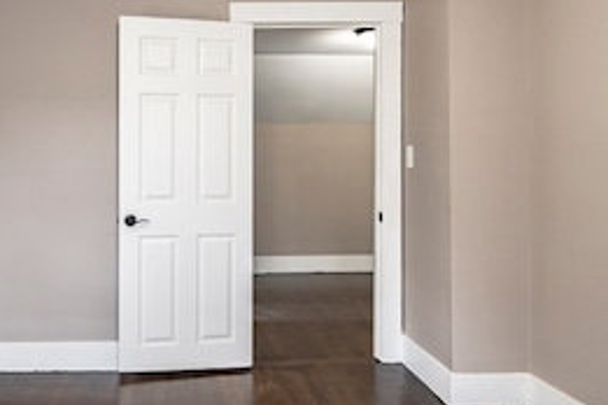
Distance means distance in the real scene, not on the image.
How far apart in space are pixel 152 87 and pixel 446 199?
1760mm

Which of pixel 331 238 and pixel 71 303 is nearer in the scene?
pixel 71 303

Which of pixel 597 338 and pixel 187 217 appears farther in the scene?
pixel 187 217

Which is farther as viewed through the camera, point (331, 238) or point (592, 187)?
point (331, 238)

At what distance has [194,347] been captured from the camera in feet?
12.5

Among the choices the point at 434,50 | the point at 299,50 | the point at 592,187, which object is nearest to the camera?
the point at 592,187

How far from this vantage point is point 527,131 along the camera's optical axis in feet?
11.4

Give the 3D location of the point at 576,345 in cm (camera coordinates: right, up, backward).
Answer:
(120, -64, -320)

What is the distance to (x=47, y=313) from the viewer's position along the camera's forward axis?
371cm

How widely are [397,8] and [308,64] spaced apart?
3.40 meters

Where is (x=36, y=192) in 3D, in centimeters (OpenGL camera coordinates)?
(-164, 6, -366)

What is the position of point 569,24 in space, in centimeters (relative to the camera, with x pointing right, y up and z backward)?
(120, 84, -314)

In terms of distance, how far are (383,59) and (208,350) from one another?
207 cm

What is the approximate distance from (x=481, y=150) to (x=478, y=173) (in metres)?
0.12

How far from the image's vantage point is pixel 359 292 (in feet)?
21.2

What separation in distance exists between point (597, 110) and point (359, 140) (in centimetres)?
473

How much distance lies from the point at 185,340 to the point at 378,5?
2.35 metres

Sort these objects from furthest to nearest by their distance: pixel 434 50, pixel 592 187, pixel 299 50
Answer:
pixel 299 50 > pixel 434 50 > pixel 592 187

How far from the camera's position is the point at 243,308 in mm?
3916

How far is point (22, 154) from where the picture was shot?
3626mm

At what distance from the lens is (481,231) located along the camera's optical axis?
3477 millimetres

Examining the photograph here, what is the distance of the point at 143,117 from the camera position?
12.0 feet

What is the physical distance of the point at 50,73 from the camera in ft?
11.9
